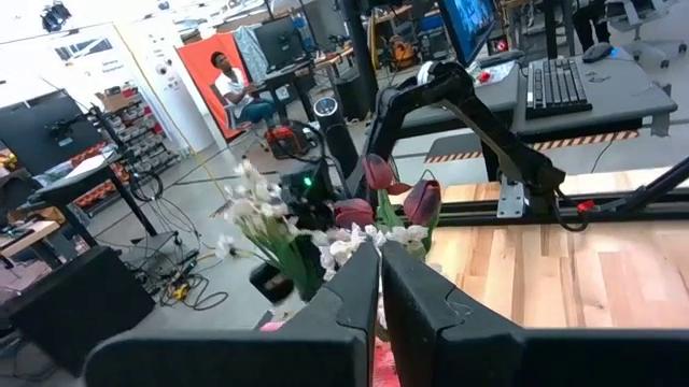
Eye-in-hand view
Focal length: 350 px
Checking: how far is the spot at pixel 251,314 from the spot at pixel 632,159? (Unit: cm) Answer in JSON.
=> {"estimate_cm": 240.4}
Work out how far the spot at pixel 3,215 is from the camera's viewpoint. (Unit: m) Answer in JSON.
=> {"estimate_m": 2.482}
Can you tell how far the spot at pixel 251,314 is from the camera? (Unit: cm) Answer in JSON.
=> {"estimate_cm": 214.8}
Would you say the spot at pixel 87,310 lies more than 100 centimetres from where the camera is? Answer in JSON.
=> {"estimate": true}
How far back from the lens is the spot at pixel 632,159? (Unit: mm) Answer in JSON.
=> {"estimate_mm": 1949}
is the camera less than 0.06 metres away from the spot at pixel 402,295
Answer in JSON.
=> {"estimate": false}
